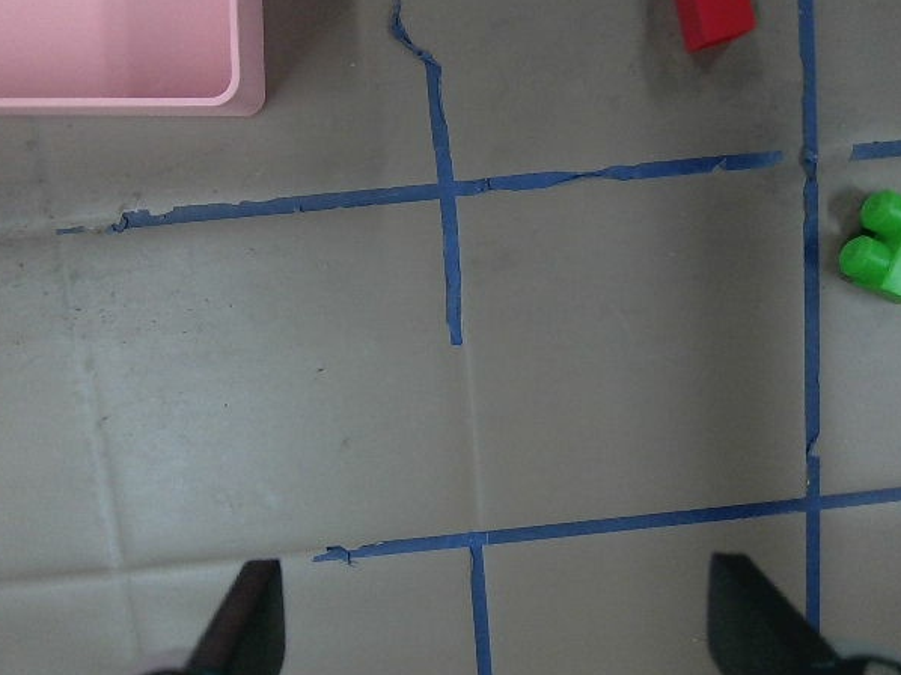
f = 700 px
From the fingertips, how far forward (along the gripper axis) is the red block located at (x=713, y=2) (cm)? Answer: roughly 26.9 cm
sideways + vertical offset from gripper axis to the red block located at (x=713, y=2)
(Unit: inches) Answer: right: 5.8 in; up: 8.7 in
